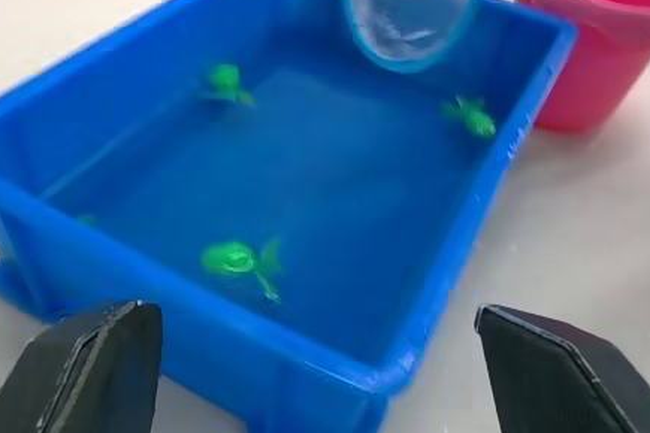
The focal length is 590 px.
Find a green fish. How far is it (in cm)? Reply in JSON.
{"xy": [230, 259], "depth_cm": 24.6}
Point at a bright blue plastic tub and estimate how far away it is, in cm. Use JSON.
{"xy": [332, 363], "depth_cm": 15.4}
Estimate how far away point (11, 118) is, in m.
0.210
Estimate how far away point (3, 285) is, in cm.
22.9
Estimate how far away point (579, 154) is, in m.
0.356
